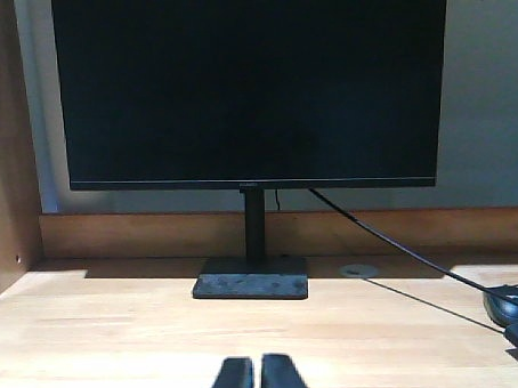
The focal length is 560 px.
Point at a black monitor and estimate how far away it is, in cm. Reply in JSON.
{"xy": [251, 97], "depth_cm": 81.4}
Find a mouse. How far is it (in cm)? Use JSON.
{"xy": [502, 313], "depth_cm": 73.9}
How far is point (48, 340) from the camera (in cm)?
70.5
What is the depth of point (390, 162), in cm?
83.4
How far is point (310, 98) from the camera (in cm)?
81.3
